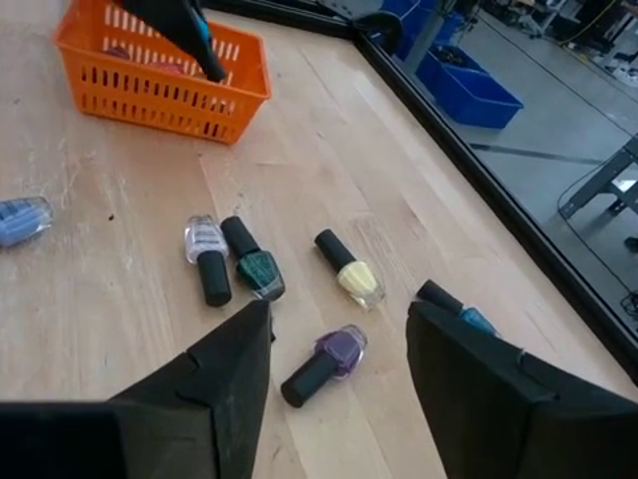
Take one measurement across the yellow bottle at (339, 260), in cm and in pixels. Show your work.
Physical span ≈ 6.2 cm
Opposite edges: (317, 235), (377, 301)
Span in pixels = √((377 - 317)² + (301 - 235)²) = 89 px
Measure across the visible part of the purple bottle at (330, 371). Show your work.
Physical span ≈ 2.2 cm
Opposite edges: (312, 356), (341, 380)
Span in pixels = √((341 - 312)² + (380 - 356)²) = 38 px
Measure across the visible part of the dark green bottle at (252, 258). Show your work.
Physical span ≈ 2.1 cm
Opposite edges: (237, 266), (267, 251)
Span in pixels = √((267 - 237)² + (266 - 251)²) = 34 px
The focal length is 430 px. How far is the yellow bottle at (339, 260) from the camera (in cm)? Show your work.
Depth = focal length × physical span / span in pixels = 430 × 6.2 / 89 = 30.0 cm
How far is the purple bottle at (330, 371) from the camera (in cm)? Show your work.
Depth = focal length × physical span / span in pixels = 430 × 2.2 / 38 = 24.9 cm
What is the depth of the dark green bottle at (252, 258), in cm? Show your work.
Depth = focal length × physical span / span in pixels = 430 × 2.1 / 34 = 26.6 cm
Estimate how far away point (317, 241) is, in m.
0.310
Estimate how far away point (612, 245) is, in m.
2.441
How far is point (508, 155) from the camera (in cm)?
279.5
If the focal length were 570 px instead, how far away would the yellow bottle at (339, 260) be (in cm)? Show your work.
Depth = focal length × physical span / span in pixels = 570 × 6.2 / 89 = 39.7 cm
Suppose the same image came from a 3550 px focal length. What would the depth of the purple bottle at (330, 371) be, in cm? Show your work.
Depth = focal length × physical span / span in pixels = 3550 × 2.2 / 38 = 205.5 cm
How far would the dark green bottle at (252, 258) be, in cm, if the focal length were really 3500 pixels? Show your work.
Depth = focal length × physical span / span in pixels = 3500 × 2.1 / 34 = 216.2 cm
